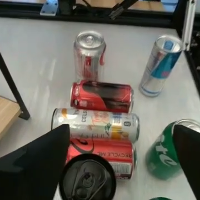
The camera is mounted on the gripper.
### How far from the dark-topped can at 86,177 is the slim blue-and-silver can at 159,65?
Best guess: 10.2 in.

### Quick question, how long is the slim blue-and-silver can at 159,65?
Probably 5.5 in.

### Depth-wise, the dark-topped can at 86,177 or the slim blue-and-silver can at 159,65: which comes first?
It looks like the dark-topped can is nearer.

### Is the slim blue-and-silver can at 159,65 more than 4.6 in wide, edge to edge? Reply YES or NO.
NO

